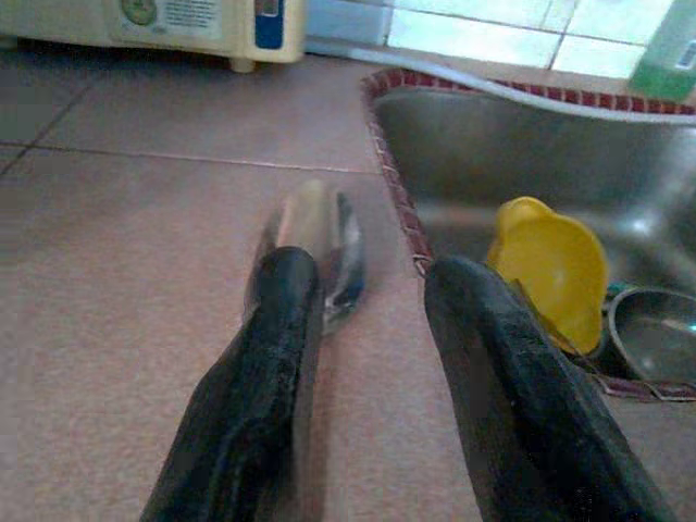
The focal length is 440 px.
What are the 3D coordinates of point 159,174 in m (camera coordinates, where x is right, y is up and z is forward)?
(-0.095, 0.042, 0.212)

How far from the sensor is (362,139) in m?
0.279

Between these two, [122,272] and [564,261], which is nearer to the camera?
[122,272]

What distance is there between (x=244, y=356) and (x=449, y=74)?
15.46 inches

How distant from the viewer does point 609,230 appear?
0.513 m

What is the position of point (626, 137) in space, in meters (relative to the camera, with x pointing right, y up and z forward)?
(0.283, 0.129, 0.452)

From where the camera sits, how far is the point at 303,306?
79 millimetres

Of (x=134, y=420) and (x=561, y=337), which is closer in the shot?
(x=134, y=420)

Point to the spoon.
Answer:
[315,246]

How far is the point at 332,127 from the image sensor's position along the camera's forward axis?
0.284 metres

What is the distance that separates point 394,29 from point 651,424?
41.8 cm

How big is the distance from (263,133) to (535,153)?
0.310 meters

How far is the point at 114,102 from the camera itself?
0.850ft

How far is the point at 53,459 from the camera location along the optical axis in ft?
0.361

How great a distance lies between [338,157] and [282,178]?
0.044 metres

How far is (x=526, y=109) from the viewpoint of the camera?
0.421 metres

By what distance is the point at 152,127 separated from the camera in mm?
244

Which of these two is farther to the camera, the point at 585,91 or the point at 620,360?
the point at 585,91
